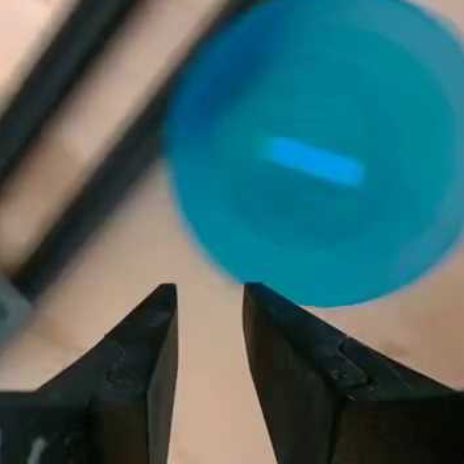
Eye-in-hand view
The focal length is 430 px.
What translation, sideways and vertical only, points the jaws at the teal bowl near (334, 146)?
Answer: 0.065 m right, 0.025 m up
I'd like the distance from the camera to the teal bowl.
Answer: around 0.196 m
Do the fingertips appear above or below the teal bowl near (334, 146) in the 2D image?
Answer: below
